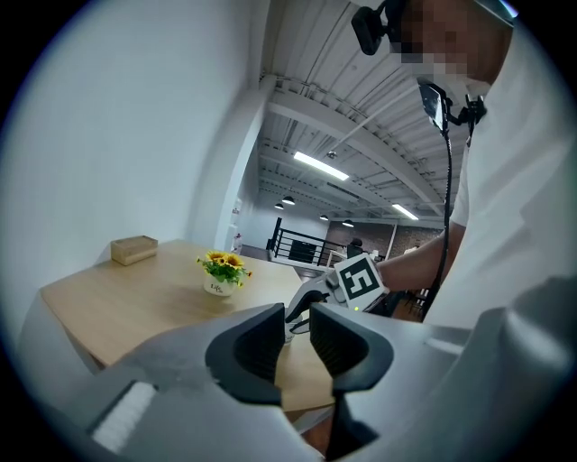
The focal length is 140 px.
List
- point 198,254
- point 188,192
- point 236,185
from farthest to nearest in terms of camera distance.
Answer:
point 236,185 > point 188,192 > point 198,254

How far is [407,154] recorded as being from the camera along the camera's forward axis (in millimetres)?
1652

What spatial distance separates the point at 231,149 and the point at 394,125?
6.933 feet

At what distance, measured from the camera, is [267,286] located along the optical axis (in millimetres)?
680

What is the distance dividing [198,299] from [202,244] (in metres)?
0.993

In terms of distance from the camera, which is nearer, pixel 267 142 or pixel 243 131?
pixel 243 131

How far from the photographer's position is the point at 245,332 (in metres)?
0.062

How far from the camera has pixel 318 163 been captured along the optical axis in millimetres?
2147

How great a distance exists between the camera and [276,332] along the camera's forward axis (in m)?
0.087

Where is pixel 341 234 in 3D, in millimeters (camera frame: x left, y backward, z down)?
(-1803, -4677, 56)

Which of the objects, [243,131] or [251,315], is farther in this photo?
[243,131]

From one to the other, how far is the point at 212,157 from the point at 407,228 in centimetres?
479.9

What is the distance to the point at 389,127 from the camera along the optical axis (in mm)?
1382

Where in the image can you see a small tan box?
(134,248)

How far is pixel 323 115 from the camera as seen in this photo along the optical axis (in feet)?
4.781

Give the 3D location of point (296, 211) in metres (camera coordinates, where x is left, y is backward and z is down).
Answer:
(-0.177, -4.319, -0.674)

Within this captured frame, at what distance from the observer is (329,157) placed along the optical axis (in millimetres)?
1958

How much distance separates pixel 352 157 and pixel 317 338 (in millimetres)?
3033
